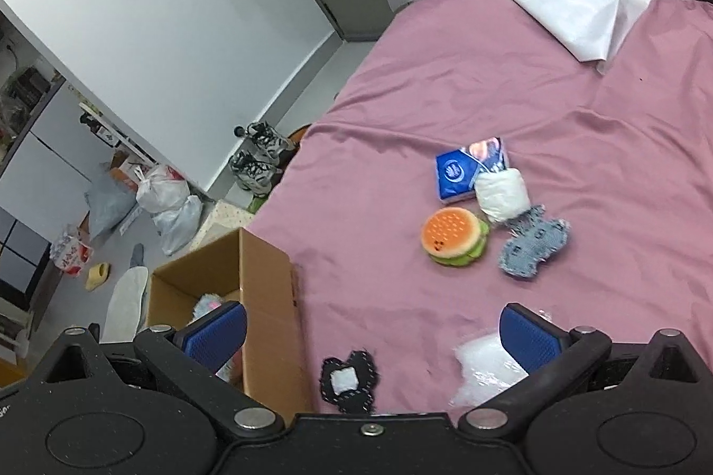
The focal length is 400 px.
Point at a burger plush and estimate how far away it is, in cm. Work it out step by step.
Location: (454, 240)
Opposite edges: (448, 266), (460, 208)
Size in pixels = √((460 - 448)² + (266 - 208)²) = 59 px
True size ≈ 5.1 cm
Distance from the camera = focal length × true size / size in pixels = 400 × 5.1 / 59 = 34.6 cm
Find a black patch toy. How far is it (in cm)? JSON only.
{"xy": [351, 380], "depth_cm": 32.0}
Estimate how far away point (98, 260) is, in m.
1.733
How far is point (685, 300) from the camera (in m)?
0.213
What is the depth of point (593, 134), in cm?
33.7
